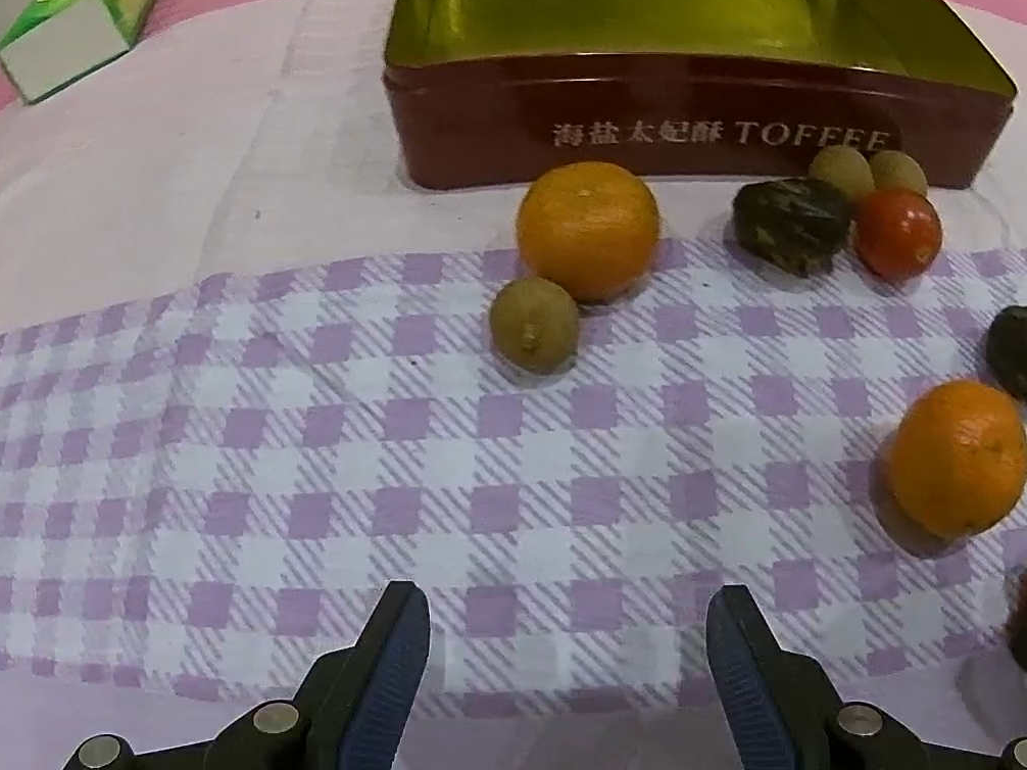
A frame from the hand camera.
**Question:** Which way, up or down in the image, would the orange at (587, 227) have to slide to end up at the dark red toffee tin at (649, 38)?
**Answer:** up

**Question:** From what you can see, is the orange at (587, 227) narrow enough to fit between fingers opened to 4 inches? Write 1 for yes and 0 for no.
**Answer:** 1

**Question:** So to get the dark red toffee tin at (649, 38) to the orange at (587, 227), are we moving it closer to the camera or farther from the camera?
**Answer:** closer

